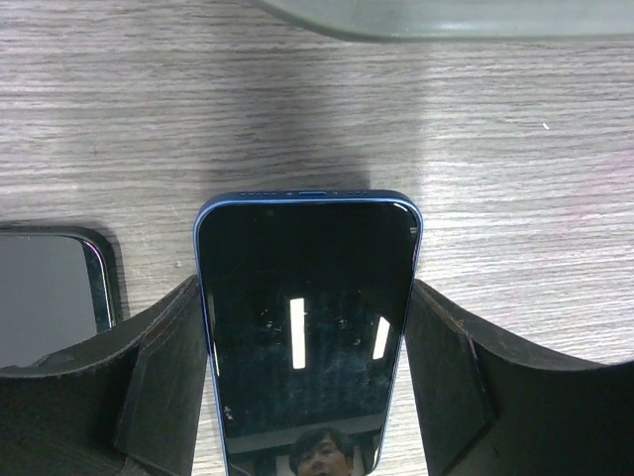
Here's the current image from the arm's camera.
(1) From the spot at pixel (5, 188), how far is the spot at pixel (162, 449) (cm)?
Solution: 10.5
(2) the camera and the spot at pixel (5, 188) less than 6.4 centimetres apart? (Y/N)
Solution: N.
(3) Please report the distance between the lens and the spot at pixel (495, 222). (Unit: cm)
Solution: 15.8
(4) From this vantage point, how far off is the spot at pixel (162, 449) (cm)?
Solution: 9.4
